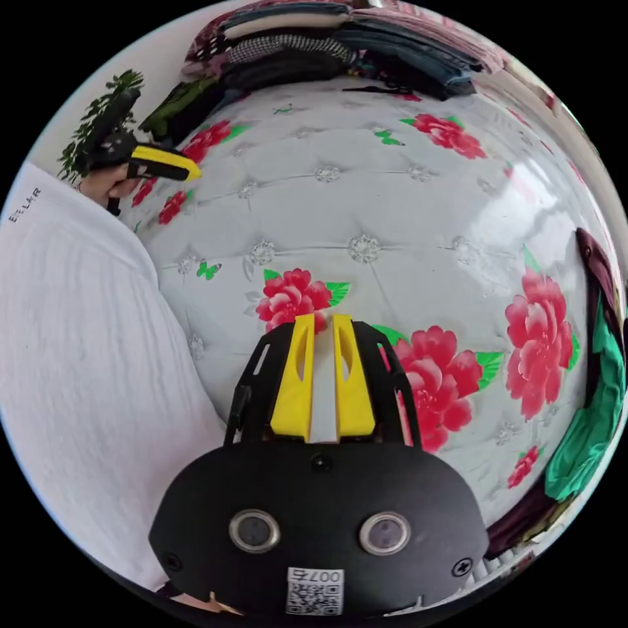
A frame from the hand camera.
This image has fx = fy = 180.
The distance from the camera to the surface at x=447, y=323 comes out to 11 cm.
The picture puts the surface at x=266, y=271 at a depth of 14 cm.
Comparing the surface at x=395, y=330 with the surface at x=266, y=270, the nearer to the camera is the surface at x=395, y=330.
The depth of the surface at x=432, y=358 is 11 cm.
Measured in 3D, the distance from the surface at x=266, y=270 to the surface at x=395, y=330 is 10 cm.
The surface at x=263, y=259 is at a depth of 14 cm.
